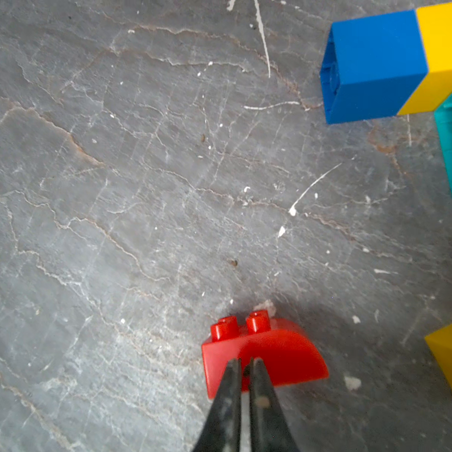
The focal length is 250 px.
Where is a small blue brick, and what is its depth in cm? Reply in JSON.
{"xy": [373, 72], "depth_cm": 11.1}
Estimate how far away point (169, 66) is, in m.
0.16
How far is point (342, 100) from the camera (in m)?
0.12
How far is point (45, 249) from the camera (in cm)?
15.0
